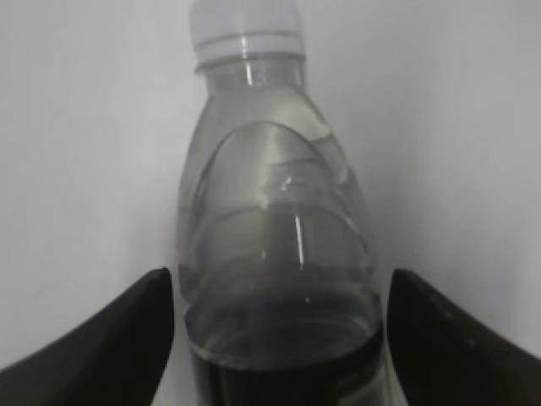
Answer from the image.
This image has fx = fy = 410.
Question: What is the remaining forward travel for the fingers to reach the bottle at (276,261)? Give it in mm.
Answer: 23 mm.

